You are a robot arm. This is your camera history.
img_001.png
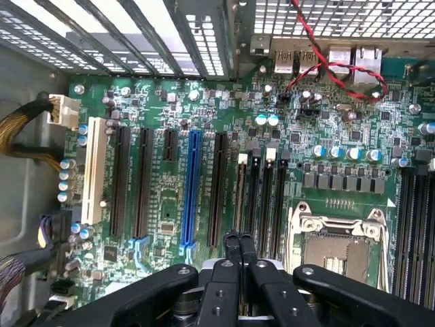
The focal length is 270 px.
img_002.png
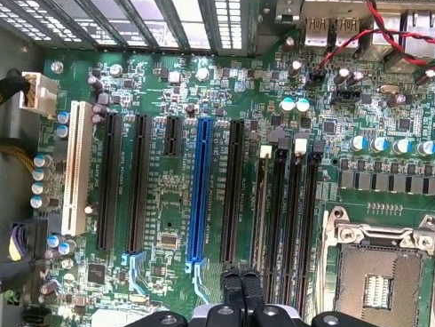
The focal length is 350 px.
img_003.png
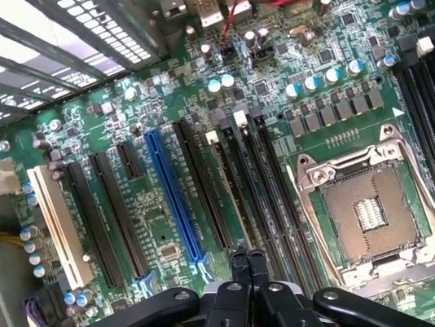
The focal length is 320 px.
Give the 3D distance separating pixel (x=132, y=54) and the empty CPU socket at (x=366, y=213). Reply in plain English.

17.6 centimeters

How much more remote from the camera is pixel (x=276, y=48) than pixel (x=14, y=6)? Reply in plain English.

Close to 8.8 centimeters.

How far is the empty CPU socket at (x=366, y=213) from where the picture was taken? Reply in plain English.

It's roughly 20.4 centimeters from the lens.

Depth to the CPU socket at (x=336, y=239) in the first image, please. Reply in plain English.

Its depth is about 20.5 centimeters.

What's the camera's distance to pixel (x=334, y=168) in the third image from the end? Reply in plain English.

That's 20.6 centimeters.

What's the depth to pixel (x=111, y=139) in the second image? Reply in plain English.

About 22.3 centimeters.

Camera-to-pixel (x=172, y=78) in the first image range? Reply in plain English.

Around 22.0 centimeters.

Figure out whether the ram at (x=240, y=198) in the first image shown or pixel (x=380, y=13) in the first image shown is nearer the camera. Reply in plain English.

It's pixel (x=380, y=13) in the first image shown.

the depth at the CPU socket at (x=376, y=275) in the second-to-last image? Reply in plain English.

About 21.3 centimeters from the camera.

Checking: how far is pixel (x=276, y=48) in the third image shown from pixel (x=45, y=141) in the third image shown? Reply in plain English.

Somewhere around 17.0 centimeters.

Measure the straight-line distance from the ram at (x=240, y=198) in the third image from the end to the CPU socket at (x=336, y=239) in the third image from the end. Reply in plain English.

Roughly 8.1 centimeters.

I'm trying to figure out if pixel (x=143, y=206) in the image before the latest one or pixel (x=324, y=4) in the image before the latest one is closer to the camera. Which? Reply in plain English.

That's pixel (x=324, y=4) in the image before the latest one.

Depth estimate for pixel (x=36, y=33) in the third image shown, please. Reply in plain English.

Approximately 14.1 centimeters.

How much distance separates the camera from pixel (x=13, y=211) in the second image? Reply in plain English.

Close to 22.3 centimeters.

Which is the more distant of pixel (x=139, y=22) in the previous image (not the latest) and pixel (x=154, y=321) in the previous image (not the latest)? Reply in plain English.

It would be pixel (x=139, y=22) in the previous image (not the latest).

